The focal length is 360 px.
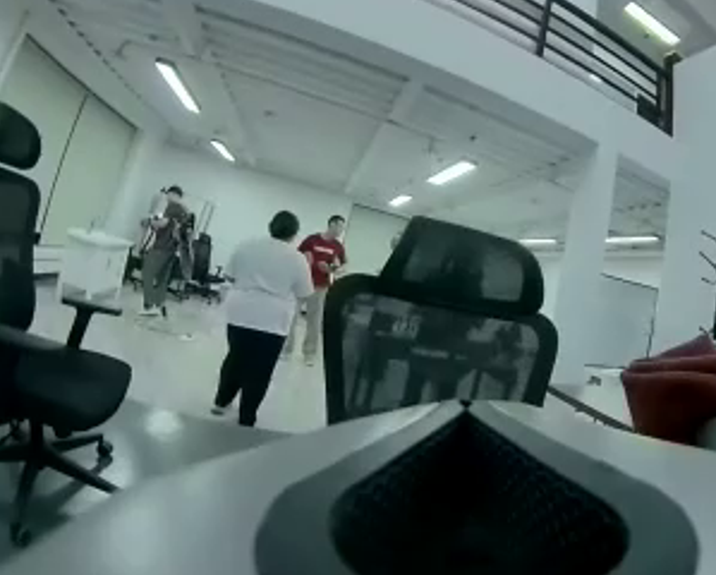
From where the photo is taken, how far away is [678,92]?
2161mm

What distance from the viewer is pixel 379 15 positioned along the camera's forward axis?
182.0 cm

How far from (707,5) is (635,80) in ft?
6.97

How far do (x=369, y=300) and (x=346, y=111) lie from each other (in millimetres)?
3337

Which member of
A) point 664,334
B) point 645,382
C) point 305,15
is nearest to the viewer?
point 645,382

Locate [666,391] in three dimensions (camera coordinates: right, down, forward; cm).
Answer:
(18.1, 7.3, 16.9)

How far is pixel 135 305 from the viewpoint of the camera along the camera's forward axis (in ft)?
15.49

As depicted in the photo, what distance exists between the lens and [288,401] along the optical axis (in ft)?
10.57

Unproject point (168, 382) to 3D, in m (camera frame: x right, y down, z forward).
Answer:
(-1.480, 0.747, 2.856)

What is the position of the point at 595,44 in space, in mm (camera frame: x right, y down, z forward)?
(1906, -2056, 2173)

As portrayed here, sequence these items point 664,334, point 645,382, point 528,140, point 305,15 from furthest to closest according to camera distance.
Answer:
1. point 528,140
2. point 664,334
3. point 305,15
4. point 645,382

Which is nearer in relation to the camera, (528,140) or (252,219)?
(528,140)

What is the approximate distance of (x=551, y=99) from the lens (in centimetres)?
202.0

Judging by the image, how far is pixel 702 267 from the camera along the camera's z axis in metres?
1.91

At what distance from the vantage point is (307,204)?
5586mm

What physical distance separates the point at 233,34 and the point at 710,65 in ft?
13.76

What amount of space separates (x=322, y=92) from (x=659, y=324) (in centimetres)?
368.8

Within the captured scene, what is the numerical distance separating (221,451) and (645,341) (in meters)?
3.54

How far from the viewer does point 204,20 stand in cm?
248.3

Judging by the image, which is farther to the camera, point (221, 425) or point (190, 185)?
point (190, 185)

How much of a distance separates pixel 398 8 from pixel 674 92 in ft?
9.12

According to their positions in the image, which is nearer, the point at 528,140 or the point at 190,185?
the point at 528,140

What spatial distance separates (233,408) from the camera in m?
2.76
